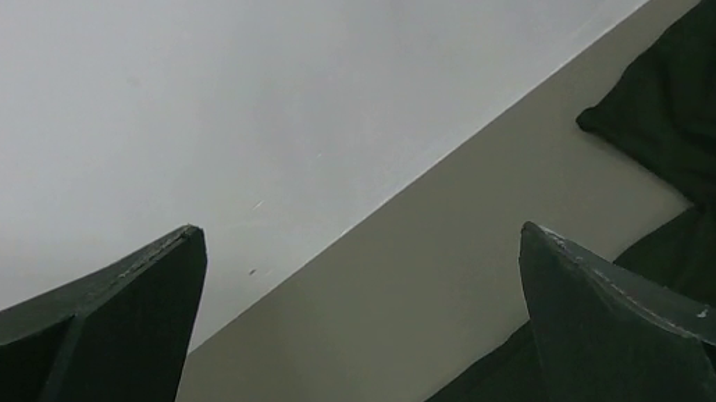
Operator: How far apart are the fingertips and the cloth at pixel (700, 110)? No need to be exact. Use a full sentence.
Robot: The gap between the jaw tips and the cloth at pixel (700, 110) is about 0.36 metres.
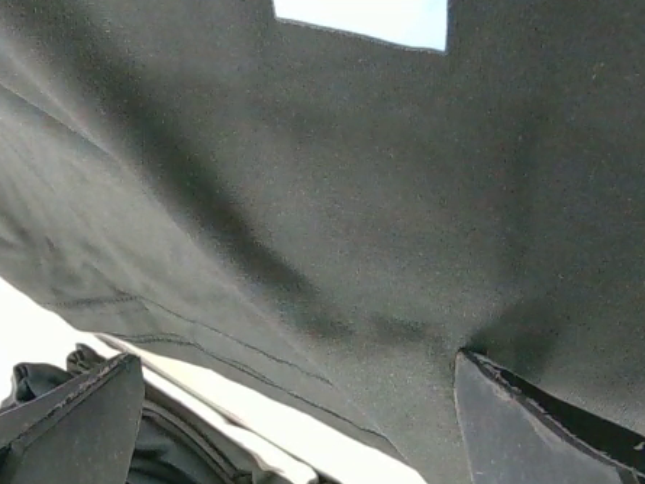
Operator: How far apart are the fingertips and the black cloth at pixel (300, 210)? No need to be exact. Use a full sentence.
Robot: The gap between the jaw tips and the black cloth at pixel (300, 210) is about 0.04 metres.
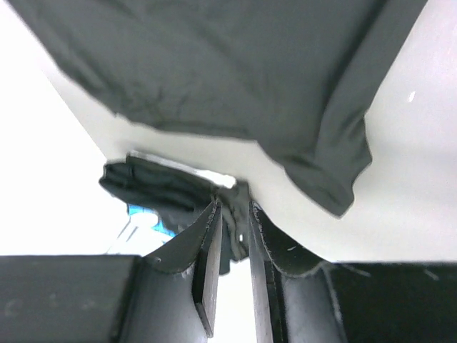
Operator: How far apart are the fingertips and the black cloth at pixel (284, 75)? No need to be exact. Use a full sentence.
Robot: The gap between the jaw tips and the black cloth at pixel (284, 75) is about 0.13 metres.
